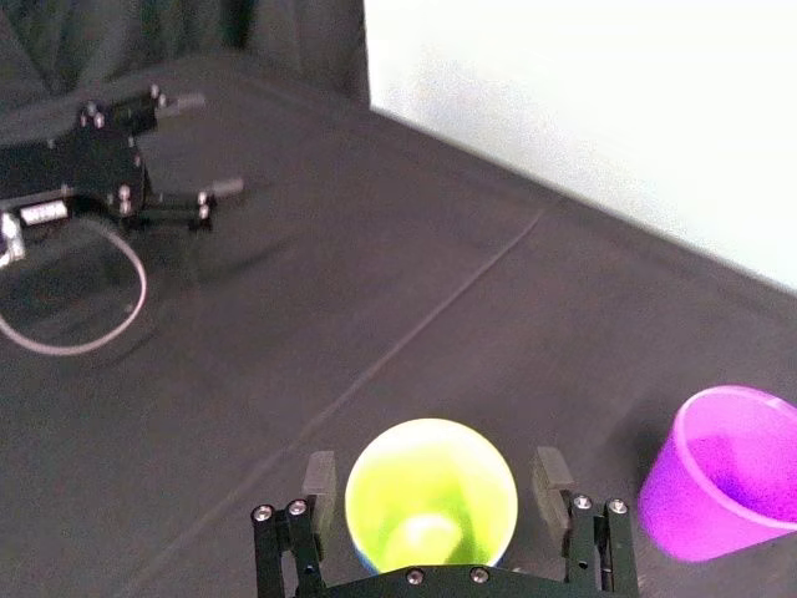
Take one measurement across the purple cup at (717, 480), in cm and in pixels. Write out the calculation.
True size ≈ 8.3 cm
Edge pixels: (717, 386), (717, 557)
Size in pixels = 557 - 386 = 171 px
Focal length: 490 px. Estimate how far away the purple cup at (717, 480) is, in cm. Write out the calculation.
Distance = focal length × true size / size in pixels = 490 × 8.3 / 171 = 23.8 cm
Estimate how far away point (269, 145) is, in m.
0.537
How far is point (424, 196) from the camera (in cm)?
47.0
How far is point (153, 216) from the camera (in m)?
0.292
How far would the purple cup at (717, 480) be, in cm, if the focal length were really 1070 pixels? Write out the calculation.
Distance = focal length × true size / size in pixels = 1070 × 8.3 / 171 = 51.9 cm
